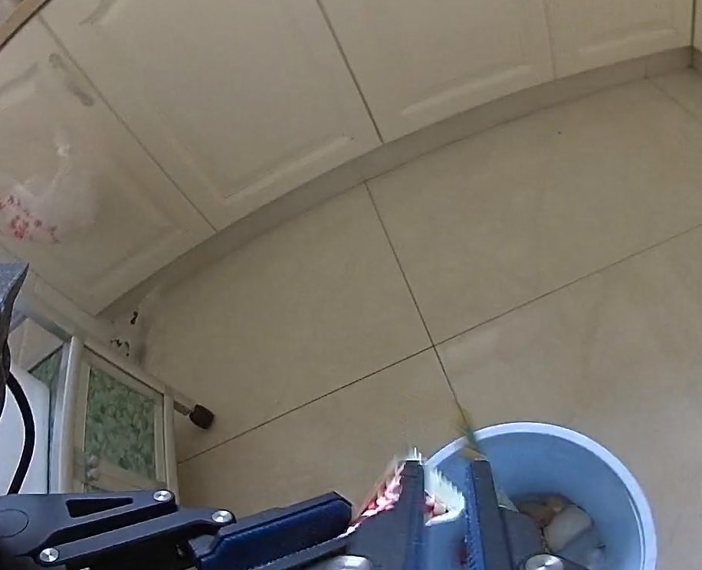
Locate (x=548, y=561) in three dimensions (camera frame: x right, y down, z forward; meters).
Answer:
(0.035, 0.051, 0.071)

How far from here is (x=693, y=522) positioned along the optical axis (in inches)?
17.87

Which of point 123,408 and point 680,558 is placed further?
point 123,408

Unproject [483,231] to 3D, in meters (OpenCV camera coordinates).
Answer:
(0.249, -0.105, 0.874)

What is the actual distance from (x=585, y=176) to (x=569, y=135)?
0.454 feet

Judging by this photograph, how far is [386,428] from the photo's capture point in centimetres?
73.0

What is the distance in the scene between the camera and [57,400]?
0.573 m

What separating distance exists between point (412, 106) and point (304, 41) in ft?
0.916

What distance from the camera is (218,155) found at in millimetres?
915

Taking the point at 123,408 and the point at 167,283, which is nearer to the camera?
the point at 123,408

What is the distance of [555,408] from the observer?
2.095 ft

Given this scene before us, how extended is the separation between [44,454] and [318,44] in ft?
2.583

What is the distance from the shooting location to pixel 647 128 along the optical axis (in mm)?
868

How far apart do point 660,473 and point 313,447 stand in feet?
1.817

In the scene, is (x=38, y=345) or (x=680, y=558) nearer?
(x=680, y=558)

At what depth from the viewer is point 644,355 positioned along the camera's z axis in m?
0.621

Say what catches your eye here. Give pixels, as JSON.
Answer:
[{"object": "small glass-front stand", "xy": [115, 414]}]

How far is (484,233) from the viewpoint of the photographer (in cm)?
87.1
